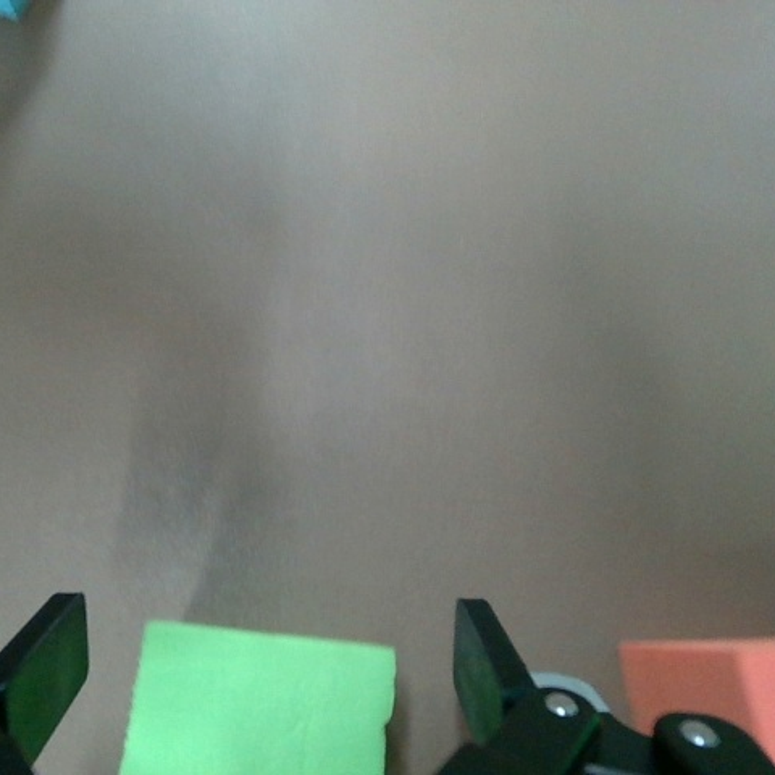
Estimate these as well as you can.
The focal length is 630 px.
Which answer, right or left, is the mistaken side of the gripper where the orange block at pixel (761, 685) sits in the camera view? left
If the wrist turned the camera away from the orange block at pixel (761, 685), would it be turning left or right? left
